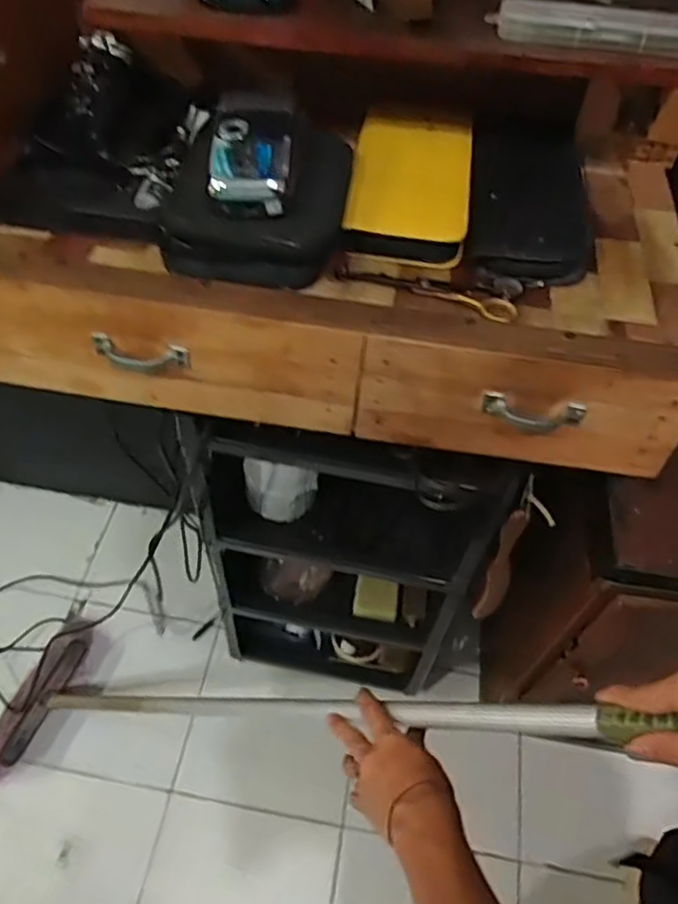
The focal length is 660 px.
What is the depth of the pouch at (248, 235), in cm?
49.0
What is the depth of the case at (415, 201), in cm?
54.6
